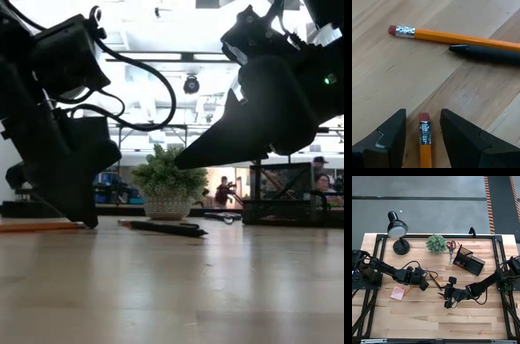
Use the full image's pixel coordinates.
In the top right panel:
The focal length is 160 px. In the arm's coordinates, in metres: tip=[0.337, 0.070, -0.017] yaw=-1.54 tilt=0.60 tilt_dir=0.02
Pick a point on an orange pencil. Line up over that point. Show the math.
Orange pencil: at (425, 147)
Going straight down, the gripper lands at: (427, 117)
Error right in the image ≈ -0.003 m
Error up in the image ≈ -0.019 m
Image right, in the arm's axes = (cos(yaw), sin(yaw)) = (cos(-1.54), sin(-1.54)) = (0.031, -1.000)
Image up, in the arm's axes = (-sin(yaw), cos(yaw)) = (1.000, 0.031)
Move = error right × image right + error up × image up = -0.003 × (0.031, -1.000) + (-0.019) × (1.000, 0.031) = (-0.019, 0.002) m
Goal = tip + move = (0.337, 0.070) + (-0.019, 0.002) = (0.318, 0.072) m
Distance to move = √((-0.019)² + 0.002²) = 0.019 m
Lined up already (within 0.02 m)? 0.019 < 0.02, so yes
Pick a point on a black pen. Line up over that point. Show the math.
Black pen: at (509, 55)
Going straight down, the gripper lands at: (427, 117)
Error right in the image ≈ 0.058 m
Error up in the image ≈ 0.041 m
Image right, in the arm's axes = (cos(yaw), sin(yaw)) = (cos(-1.54), sin(-1.54)) = (0.031, -1.000)
Image up, in the arm's axes = (-sin(yaw), cos(yaw)) = (1.000, 0.031)
Move = error right × image right + error up × image up = 0.058 × (0.031, -1.000) + 0.041 × (1.000, 0.031) = (0.043, -0.057) m
Goal = tip + move = (0.337, 0.070) + (0.043, -0.057) = (0.380, 0.013) m
Distance to move = √(0.043² + (-0.057)²) = 0.071 m
Lined up already (within 0.02 m)? 0.071 ≥ 0.02, so no
